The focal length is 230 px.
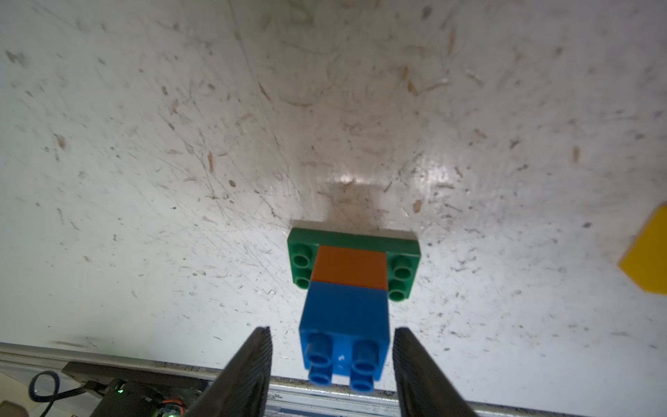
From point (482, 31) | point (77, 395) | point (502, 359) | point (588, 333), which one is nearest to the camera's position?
point (482, 31)

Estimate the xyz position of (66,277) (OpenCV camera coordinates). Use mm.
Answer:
(-210, 51, 183)

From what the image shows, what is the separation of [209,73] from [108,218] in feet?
0.372

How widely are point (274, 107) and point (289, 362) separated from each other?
0.208 metres

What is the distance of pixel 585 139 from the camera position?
0.077 meters

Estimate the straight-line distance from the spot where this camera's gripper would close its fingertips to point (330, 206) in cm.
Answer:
5.3

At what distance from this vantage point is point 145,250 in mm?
148

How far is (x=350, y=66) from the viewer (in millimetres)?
76

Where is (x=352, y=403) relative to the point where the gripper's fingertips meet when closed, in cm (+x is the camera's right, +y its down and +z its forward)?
(2.0, 13.5, 14.0)

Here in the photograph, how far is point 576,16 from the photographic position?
0.062 meters

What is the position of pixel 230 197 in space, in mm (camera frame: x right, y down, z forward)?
(-50, -5, 114)

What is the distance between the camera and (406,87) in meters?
0.077

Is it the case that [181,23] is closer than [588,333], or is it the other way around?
[181,23]

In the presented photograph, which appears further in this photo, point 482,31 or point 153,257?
point 153,257

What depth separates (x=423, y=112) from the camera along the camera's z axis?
0.080 m

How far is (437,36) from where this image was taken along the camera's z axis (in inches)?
2.69

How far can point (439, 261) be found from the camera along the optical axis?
11.6 cm

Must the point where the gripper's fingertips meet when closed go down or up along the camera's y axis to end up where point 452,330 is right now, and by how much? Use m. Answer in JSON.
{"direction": "down", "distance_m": 0.022}

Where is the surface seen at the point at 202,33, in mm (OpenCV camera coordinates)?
(-43, -54, 77)

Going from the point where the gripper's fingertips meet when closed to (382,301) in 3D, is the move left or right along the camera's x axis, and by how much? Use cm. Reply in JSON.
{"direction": "right", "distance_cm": 1.9}

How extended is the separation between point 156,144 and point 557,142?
157 millimetres

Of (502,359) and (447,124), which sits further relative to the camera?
(502,359)

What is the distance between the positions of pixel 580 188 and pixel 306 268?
0.117 m

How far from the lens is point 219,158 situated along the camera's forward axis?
0.102 m

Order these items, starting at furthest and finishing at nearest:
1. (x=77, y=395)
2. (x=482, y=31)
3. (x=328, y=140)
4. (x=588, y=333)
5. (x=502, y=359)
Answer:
(x=77, y=395)
(x=502, y=359)
(x=588, y=333)
(x=328, y=140)
(x=482, y=31)

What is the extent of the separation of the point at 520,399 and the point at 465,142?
0.718 ft

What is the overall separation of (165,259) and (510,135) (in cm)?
19.1
